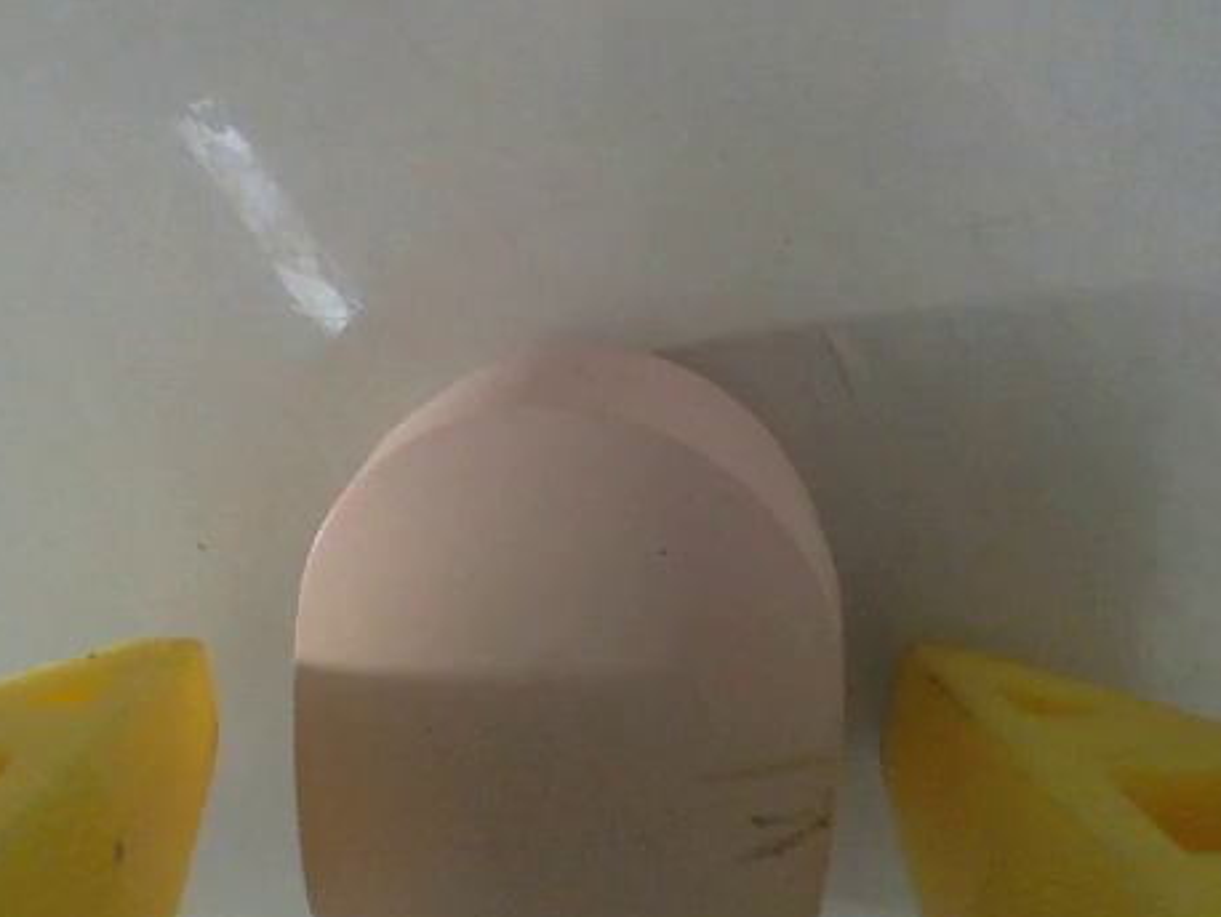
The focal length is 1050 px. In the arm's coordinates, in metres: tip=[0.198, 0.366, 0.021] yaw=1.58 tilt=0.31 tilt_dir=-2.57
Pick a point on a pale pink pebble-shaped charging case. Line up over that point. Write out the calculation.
Pale pink pebble-shaped charging case: pixel (566, 665)
Going straight down, the gripper lands at: (548, 691)
Error right in the image ≈ 0.003 m
Error up in the image ≈ 0.011 m
Image right, in the arm's axes = (cos(yaw), sin(yaw)) = (cos(1.58), sin(1.58)) = (-0.009, 1.000)
Image up, in the arm's axes = (-sin(yaw), cos(yaw)) = (-1.000, -0.009)
Move = error right × image right + error up × image up = 0.003 × (-0.009, 1.000) + 0.011 × (-1.000, -0.009) = (-0.011, 0.003) m
Target = tip + move = (0.198, 0.366) + (-0.011, 0.003) = (0.187, 0.369) m
Distance to move = √((-0.011)² + 0.003²) = 0.011 m
Already lined up (within 0.02 m)? 0.011 < 0.02, so yes
